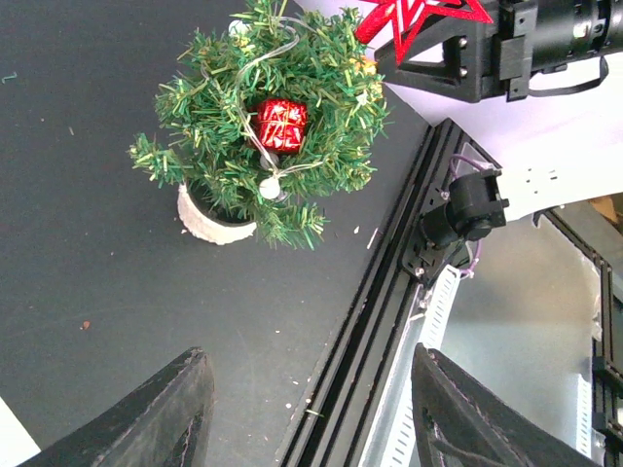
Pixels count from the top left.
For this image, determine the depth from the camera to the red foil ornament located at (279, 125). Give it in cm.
About 26.9 centimeters from the camera.

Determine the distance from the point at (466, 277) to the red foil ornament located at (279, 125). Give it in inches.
20.1 inches or so.

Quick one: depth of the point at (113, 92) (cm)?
The camera is 46.4 centimeters from the point at (113, 92).

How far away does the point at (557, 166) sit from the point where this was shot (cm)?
Maybe 48.8 centimeters.

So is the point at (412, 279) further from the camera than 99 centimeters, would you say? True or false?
False

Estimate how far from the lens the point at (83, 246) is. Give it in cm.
38.8 centimeters, roughly.

